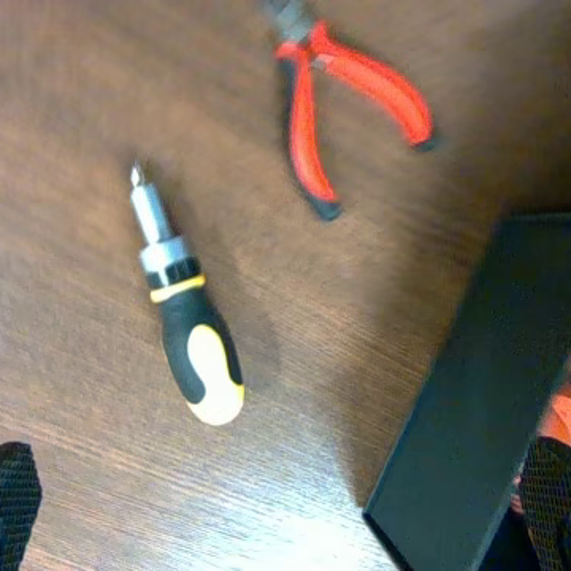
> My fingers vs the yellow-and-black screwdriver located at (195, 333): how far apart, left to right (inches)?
left 1.5 in
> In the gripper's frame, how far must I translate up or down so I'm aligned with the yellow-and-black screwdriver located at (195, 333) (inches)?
down 1.7 in
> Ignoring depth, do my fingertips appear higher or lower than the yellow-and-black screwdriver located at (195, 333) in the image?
lower
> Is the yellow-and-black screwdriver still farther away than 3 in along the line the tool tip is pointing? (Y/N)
Y
